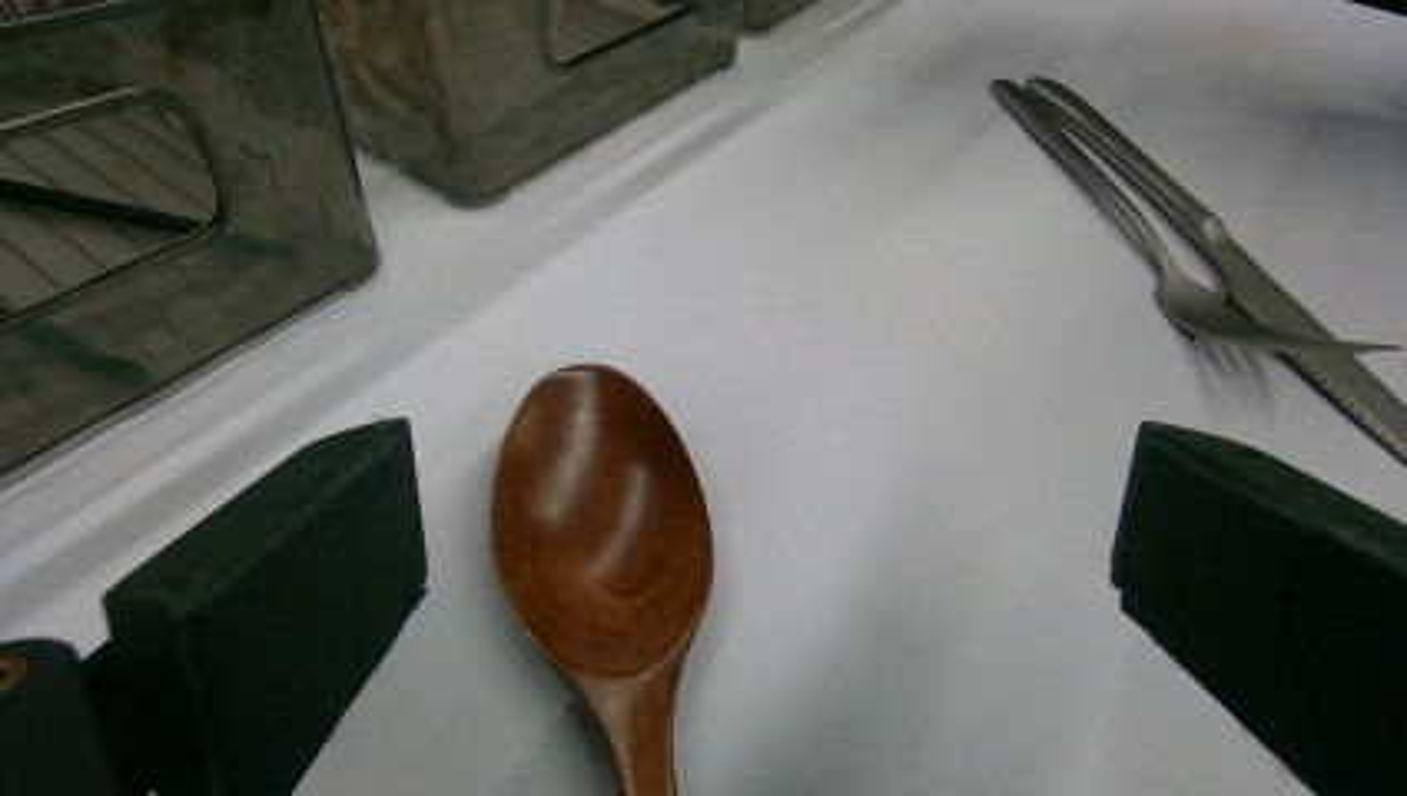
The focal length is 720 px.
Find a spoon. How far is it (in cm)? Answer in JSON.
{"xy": [602, 538], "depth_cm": 13.9}
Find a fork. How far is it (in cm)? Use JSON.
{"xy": [1192, 306], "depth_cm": 21.8}
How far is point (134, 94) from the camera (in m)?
0.130
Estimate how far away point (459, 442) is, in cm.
16.5
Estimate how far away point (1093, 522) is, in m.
0.167
